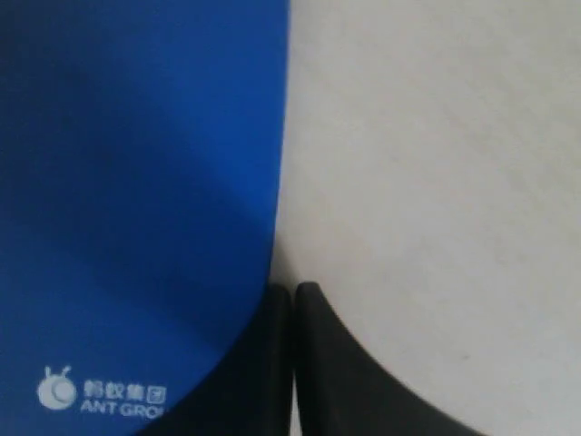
The logo at (99,395) is at a depth of 113mm.
Relative to the camera, the point at (224,179) sits at a depth of 107mm.
The point at (305,109) appears at a camera distance of 111mm.
Seen from the camera, the point at (460,150) lies at a depth of 114mm.
From where the picture was taken, the point at (177,183) is about 106mm away.
Going straight from the point at (305,109) to the logo at (99,395) covers 88mm.
